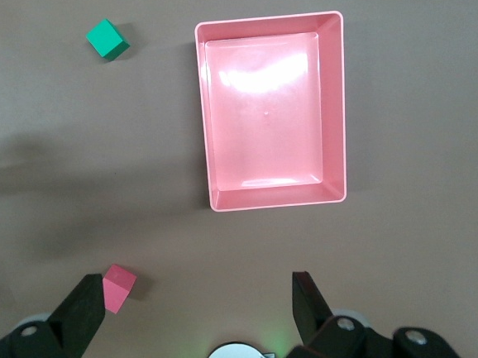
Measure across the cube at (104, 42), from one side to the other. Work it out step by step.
Physical size ≈ 5.4 cm
Edge pixels: (95, 50), (118, 31)
Apparent size = √((118 - 95)² + (50 - 31)²) = 30 px
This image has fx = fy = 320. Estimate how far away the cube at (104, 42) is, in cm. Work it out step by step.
Depth = focal length × physical size / apparent size = 320 × 5.4 / 30 = 57.6 cm
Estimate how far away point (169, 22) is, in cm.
60.7
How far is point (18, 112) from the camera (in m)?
0.641
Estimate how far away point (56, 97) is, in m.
0.635
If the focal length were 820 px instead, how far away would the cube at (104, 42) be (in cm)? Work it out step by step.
Depth = focal length × physical size / apparent size = 820 × 5.4 / 30 = 147.6 cm
